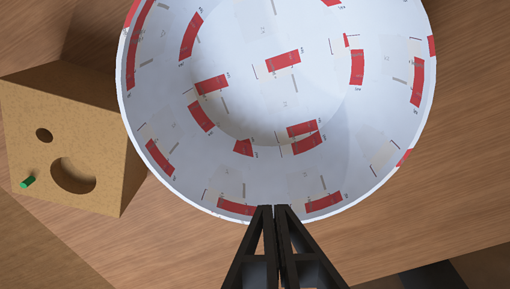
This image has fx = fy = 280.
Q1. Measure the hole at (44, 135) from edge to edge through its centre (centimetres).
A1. 1.5

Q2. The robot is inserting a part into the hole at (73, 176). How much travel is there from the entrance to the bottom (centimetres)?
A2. 1.6

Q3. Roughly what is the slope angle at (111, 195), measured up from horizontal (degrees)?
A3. 0

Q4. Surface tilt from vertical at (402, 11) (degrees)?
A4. 3

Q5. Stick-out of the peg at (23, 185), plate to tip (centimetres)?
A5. 1.2

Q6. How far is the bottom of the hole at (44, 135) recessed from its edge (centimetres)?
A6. 1.1

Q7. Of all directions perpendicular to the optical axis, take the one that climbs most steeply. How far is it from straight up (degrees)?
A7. 62

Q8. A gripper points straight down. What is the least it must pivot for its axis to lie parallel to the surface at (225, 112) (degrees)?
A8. 90

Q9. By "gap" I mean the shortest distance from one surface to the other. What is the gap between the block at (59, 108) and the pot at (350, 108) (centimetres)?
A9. 1.0

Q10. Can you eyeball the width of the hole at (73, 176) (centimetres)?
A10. 4.4

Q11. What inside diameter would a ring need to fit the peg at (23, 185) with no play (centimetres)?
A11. 0.7

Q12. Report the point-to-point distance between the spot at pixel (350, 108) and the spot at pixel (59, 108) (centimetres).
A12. 27.3

